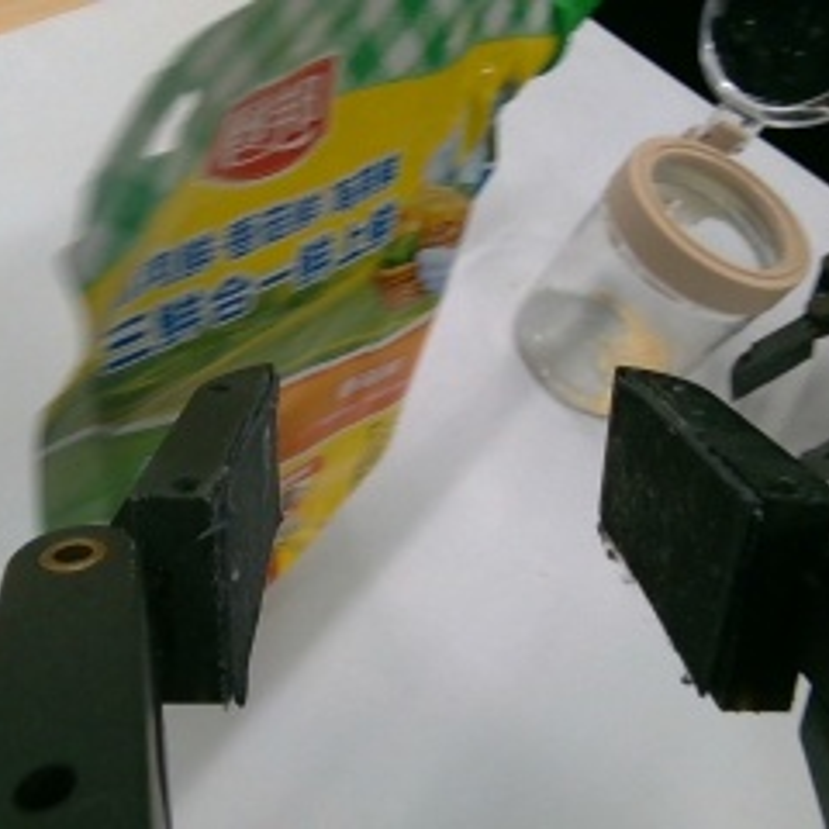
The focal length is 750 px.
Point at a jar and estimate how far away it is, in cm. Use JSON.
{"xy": [682, 257], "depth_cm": 26.3}
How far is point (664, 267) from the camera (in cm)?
26.9
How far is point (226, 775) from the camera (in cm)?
21.7
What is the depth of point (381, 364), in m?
0.176
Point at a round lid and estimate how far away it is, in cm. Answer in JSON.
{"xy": [803, 60], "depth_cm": 29.1}
